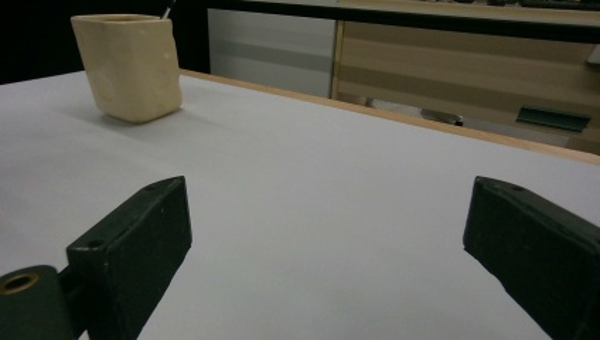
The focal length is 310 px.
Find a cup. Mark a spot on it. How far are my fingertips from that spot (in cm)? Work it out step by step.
Where the fingertips would meet: pixel (323, 187), depth ≈ 11.2 cm
Cup: pixel (126, 41), depth ≈ 31.4 cm
Forward = object depth - fingertip depth = 31.4 - 11.2 = 20.2 cm
Right of the fingertips ≈ -18.7 cm
Down from the fingertips ≈ -13.8 cm
Straight-line distance = sqrt(forward^2 + right^2 + down^2) = sqrt(20.2^2 + (-18.7)^2 + (-13.8)^2) = 30.8 cm
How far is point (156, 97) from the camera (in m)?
0.362
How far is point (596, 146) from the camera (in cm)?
116.6
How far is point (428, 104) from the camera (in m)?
1.395
